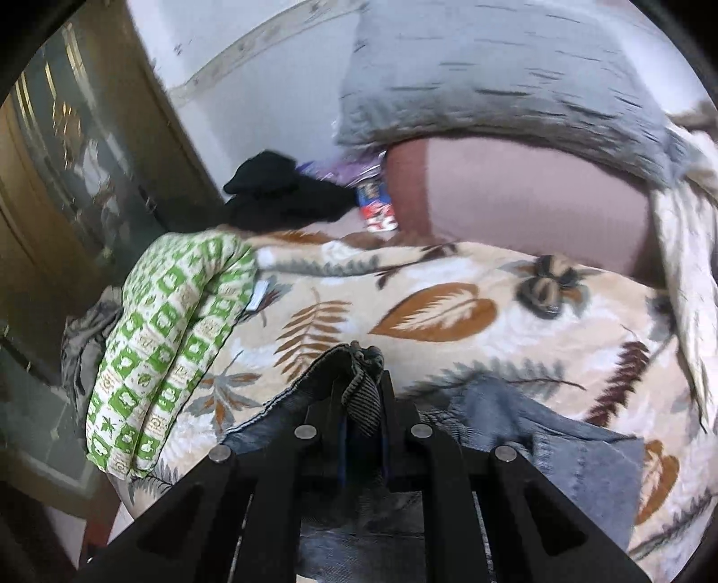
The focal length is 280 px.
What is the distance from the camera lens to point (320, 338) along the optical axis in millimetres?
382

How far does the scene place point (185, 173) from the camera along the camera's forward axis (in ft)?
2.770

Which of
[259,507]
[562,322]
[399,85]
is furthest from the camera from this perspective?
[399,85]

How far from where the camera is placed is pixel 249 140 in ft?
2.656

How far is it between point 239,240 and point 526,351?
466 mm

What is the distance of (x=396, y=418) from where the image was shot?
3.31 inches

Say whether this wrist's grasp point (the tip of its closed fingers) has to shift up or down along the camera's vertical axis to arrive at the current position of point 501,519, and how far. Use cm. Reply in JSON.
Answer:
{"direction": "down", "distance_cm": 1.7}

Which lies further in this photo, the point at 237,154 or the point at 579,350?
the point at 237,154

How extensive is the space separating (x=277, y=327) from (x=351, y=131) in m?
0.370

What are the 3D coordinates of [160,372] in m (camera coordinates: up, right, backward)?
(-0.094, -0.286, -0.318)

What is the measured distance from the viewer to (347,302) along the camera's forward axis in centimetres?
41.5

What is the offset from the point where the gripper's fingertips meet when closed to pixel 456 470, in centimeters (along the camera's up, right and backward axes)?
(-0.6, 2.5, 7.0)

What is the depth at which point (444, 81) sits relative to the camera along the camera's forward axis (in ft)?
0.958

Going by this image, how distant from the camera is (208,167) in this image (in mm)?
904

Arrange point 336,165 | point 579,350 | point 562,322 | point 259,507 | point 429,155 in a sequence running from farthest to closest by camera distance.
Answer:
point 336,165 → point 429,155 → point 562,322 → point 579,350 → point 259,507

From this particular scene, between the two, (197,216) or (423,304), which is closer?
(423,304)

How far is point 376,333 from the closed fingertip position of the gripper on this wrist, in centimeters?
23.9

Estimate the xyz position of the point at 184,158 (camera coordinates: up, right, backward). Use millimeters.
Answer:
(591, -687, -811)

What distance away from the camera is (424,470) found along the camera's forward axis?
0.214 feet

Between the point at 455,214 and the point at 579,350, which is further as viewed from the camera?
the point at 455,214

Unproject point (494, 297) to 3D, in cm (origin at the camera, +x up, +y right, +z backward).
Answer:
(1.5, 19.0, -34.7)

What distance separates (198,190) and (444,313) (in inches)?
42.14

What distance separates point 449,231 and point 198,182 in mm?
1002

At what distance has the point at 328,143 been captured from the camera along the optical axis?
0.714 meters

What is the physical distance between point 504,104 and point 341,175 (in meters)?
0.344

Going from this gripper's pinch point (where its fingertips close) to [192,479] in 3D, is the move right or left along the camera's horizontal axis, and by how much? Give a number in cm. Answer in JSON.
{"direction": "left", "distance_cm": 4.4}

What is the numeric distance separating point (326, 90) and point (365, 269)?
558 mm
